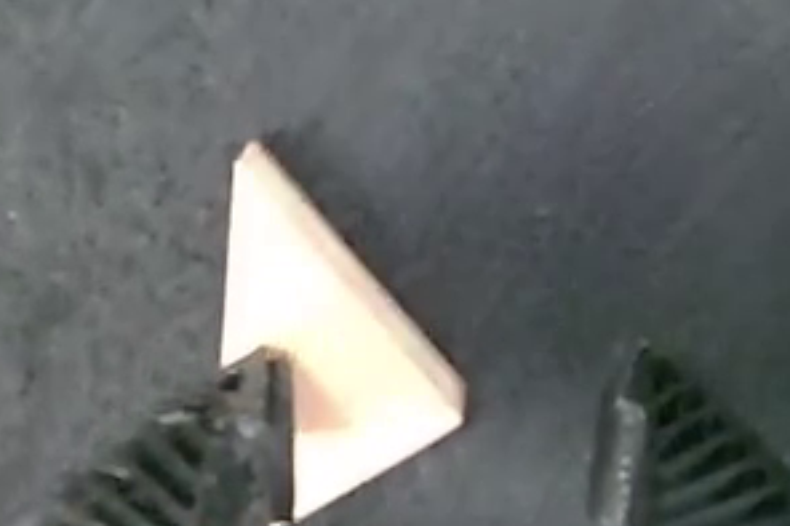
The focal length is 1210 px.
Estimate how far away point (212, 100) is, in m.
0.115
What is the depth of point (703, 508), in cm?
10.1
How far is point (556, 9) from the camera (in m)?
0.111
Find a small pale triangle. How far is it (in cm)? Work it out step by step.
Position in the image: (326, 335)
Edge pixels: (230, 190), (389, 466)
Apparent span = √((389 − 230)² + (466 − 190)²) = 319 px
Actual span ≈ 3.3 cm
Depth = focal length × actual span / apparent span = 1210 × 3.3 / 319 = 12.5 cm
